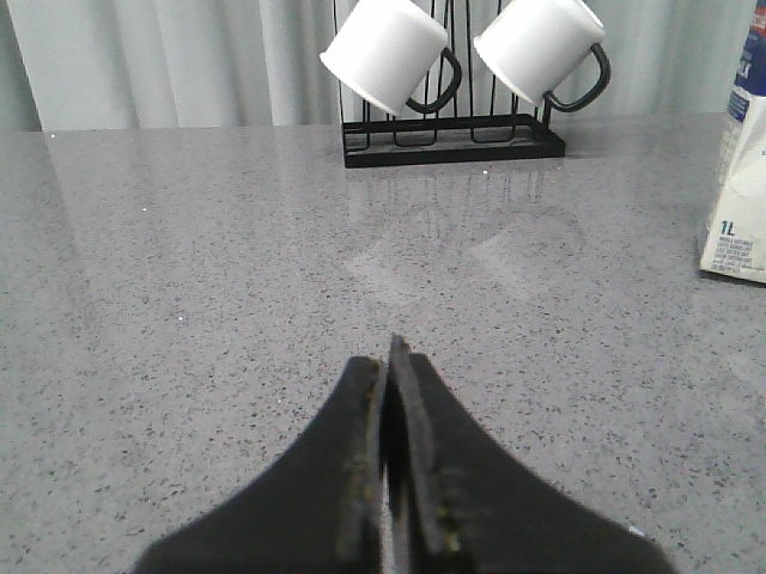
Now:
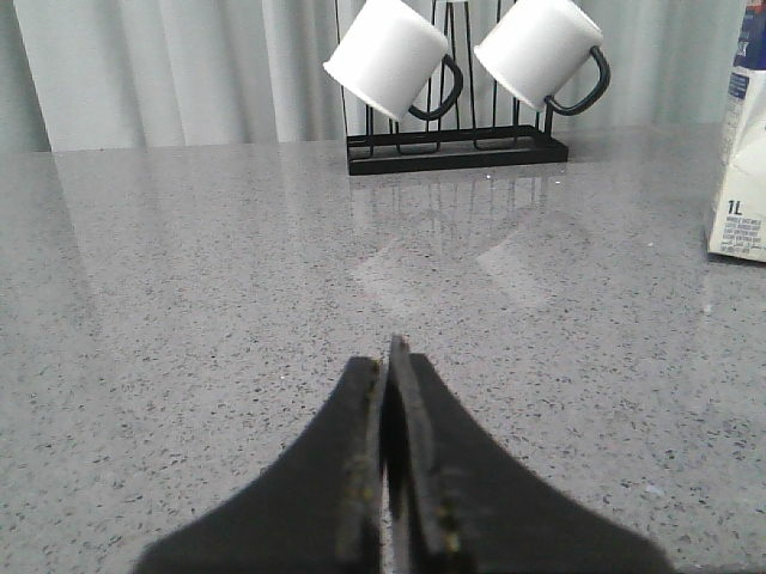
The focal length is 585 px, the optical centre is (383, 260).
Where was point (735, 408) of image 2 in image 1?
[717, 444]
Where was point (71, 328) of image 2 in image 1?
[69, 340]
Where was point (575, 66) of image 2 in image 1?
[575, 63]
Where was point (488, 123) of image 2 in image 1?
[486, 111]
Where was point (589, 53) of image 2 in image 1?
[590, 50]
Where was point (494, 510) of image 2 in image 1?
on the gripper
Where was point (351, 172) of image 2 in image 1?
[347, 165]
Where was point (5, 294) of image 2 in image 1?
[2, 300]
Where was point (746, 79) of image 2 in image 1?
[746, 102]
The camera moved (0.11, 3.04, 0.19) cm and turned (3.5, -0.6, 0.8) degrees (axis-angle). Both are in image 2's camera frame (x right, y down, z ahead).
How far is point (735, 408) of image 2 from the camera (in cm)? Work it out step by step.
Same point in image 1: (717, 444)
Lens distortion: small
With the camera's turn undone = (717, 444) rotated by (-3.5, 0.6, -0.8) degrees = (735, 480)
Shift in y = 480 − 408 = 72 px
Pixels from centre = 480 − 260 = 220 px
Depth = (focal length × move down − pixels from centre × move ahead) / shift = (585 × 3.04 − 220 × 0.19) / 72 = (1778.4 − 41.8) / 72 = 1736.6 / 72 = 24.1 cm
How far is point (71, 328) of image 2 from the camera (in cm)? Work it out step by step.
Same point in image 1: (69, 340)
Lens distortion: small
With the camera's turn undone = (69, 340) rotated by (-3.5, 0.6, -0.8) degrees = (75, 381)
Shift in y = 381 − 328 = 53 px
Pixels from centre = 381 − 260 = 121 px
Depth = (focal length × move down − pixels from centre × move ahead) / shift = (585 × 3.04 − 121 × 0.19) / 53 = (1778.4 − 22.99) / 53 = 1755.41 / 53 = 33.1 cm
